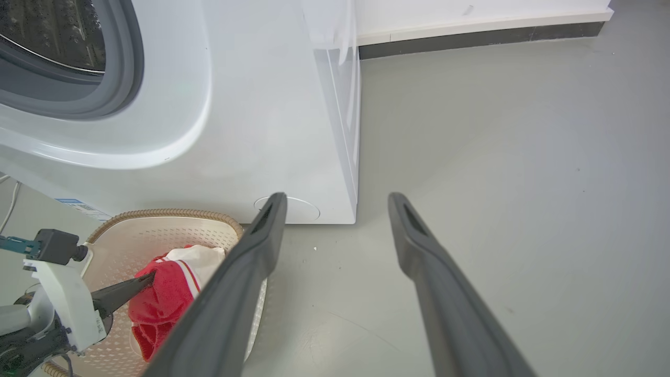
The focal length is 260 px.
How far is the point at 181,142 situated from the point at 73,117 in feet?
0.47

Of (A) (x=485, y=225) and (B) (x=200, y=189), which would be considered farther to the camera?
(A) (x=485, y=225)

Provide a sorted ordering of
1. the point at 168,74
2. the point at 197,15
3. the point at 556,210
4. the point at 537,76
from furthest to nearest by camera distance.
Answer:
the point at 537,76 > the point at 556,210 > the point at 168,74 > the point at 197,15

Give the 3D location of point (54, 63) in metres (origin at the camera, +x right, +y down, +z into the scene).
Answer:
(-0.412, -0.180, 0.355)

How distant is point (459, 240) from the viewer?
18.23 inches

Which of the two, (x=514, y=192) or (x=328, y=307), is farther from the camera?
(x=514, y=192)

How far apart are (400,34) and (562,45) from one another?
0.46m

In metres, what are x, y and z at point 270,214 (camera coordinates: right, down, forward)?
(-0.023, 0.011, 0.094)

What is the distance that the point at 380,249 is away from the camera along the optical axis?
1.578 feet

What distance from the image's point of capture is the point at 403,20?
28.77 inches

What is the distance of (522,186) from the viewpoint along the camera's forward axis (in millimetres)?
496

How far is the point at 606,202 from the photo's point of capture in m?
0.45

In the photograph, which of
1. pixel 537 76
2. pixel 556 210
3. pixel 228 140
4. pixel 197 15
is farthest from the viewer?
pixel 537 76

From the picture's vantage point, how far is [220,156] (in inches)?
12.99

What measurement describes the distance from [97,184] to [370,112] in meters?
0.60

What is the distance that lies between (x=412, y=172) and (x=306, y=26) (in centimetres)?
42.7

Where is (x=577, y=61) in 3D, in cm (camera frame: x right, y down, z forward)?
(65.6, -33.3, 65.3)

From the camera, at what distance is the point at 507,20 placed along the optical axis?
27.03 inches

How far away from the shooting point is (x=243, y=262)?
0.247 ft

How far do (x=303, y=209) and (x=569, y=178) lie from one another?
51.9 centimetres

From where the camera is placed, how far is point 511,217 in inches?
18.40

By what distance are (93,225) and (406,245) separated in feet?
2.76

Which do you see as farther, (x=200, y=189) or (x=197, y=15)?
(x=200, y=189)
